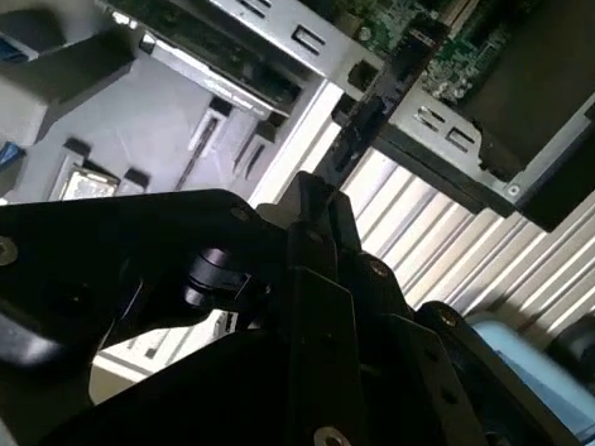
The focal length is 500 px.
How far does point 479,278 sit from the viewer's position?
0.425 m

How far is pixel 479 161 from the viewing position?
0.196m

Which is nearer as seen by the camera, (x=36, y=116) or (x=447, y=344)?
(x=447, y=344)

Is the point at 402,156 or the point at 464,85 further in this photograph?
the point at 464,85

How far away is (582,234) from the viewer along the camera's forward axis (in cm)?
40.5

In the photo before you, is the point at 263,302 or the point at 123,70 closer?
the point at 263,302

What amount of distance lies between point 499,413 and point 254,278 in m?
0.056

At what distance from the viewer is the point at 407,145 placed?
0.695ft

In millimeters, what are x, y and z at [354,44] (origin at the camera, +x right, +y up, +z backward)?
(20, 62, -172)

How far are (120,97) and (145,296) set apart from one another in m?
0.289

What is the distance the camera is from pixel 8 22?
30.4cm

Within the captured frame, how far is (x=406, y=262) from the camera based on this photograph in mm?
417

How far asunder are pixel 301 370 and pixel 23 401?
0.121 ft

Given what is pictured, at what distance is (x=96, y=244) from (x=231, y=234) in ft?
0.098

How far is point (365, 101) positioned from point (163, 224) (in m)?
0.074

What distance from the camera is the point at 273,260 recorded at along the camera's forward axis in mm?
109

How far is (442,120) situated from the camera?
0.607 feet

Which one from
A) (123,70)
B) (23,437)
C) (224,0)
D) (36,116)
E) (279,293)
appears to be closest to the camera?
(23,437)

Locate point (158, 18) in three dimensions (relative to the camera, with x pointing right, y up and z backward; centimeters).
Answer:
(-7.5, 11.1, -26.9)

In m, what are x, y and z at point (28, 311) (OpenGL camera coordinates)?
(-0.036, -0.012, -0.066)

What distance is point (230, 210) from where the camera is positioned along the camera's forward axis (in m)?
0.113

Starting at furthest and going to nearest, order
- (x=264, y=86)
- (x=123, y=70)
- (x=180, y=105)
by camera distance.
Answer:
1. (x=180, y=105)
2. (x=123, y=70)
3. (x=264, y=86)

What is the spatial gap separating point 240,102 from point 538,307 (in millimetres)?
328
